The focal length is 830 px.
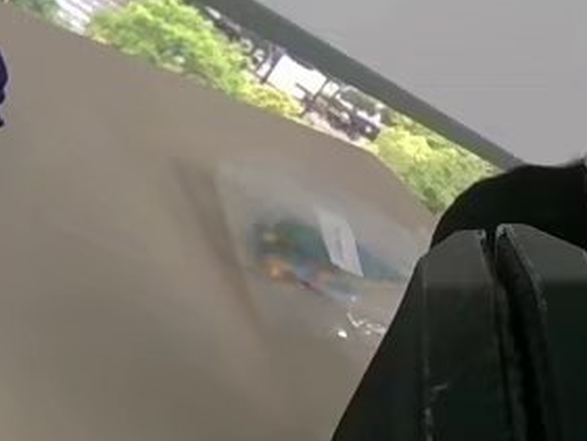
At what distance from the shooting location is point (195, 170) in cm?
53.5

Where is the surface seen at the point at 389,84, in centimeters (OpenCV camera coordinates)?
(12.2, -17.1, 102.7)

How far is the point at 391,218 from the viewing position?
73.8 centimetres

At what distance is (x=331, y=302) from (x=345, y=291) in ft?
0.074

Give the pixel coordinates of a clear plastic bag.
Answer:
(301, 256)

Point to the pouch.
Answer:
(542,199)

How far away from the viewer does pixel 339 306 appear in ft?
1.595

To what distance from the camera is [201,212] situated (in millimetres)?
489

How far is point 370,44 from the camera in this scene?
0.973m

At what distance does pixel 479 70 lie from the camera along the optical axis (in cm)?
108.1

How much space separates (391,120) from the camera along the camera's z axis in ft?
3.685

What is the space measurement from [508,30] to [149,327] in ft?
2.729

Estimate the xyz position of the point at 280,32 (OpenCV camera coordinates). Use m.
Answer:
(-0.011, -0.207, 0.911)

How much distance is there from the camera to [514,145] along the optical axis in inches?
47.70

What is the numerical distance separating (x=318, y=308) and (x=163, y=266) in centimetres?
10.0
